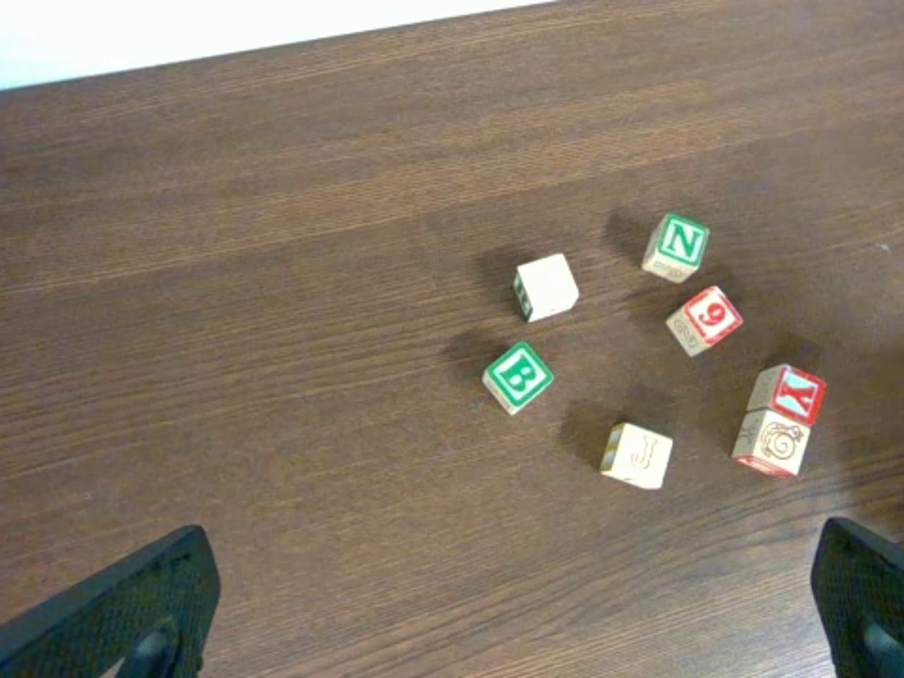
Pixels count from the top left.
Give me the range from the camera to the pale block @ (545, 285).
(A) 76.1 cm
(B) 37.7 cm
B
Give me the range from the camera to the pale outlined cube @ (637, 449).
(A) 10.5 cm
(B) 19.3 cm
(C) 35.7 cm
C
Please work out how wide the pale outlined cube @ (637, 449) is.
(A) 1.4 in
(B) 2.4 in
A
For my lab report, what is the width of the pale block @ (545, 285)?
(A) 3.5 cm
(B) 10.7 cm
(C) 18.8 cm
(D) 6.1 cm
A
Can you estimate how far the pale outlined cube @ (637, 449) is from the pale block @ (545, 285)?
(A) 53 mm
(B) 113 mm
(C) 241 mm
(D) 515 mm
B
